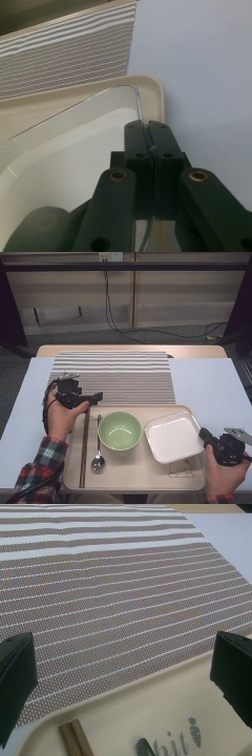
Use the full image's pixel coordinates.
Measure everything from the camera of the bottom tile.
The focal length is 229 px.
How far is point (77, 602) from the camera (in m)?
0.211
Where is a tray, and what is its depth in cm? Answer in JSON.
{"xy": [142, 713], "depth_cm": 16.4}
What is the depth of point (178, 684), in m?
0.185
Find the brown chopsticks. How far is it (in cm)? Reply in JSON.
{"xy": [75, 739], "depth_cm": 13.8}
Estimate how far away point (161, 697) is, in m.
0.174
